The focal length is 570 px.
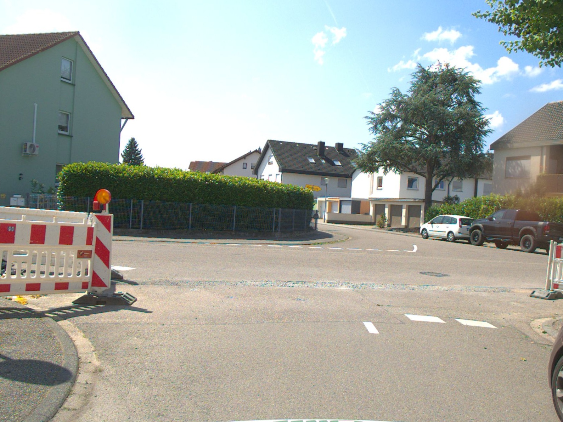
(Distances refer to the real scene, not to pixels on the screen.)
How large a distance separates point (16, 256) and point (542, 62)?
964 centimetres

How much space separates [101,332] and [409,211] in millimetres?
48769

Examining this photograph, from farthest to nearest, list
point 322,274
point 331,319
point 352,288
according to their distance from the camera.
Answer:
point 322,274
point 352,288
point 331,319

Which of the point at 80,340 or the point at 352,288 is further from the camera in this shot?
the point at 352,288

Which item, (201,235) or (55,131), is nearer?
(201,235)

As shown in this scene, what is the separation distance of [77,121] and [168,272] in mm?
23470

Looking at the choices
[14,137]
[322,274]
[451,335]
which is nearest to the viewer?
[451,335]

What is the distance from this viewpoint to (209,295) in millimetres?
9119

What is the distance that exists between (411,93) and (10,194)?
32897 mm

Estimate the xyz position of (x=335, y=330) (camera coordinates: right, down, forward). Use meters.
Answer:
(0.67, 1.39, 7.00)

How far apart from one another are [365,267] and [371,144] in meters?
33.1

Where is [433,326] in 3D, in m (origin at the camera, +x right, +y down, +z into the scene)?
(2.02, 1.47, 7.60)

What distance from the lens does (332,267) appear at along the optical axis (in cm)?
1386

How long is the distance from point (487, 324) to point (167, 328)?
450cm

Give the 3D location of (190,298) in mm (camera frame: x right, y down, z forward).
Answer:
(-1386, 1266, 8698)

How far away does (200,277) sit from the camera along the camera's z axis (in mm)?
11140

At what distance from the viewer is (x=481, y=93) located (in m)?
44.2

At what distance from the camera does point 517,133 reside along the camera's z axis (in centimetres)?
4371

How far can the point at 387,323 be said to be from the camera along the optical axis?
760 centimetres

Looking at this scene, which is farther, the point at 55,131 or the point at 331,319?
the point at 55,131

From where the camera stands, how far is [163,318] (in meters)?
7.42

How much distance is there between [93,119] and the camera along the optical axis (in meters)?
33.6

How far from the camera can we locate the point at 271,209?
86.0 ft
